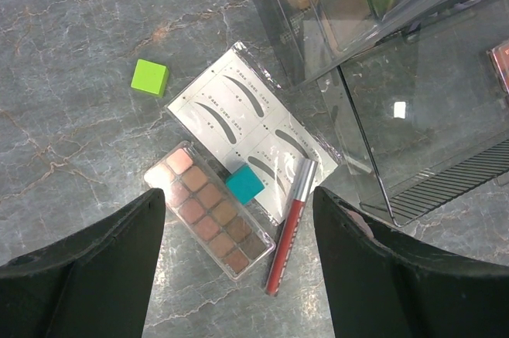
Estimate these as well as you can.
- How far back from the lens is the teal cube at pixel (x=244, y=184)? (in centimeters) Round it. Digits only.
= 29
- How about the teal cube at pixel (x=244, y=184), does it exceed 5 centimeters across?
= no
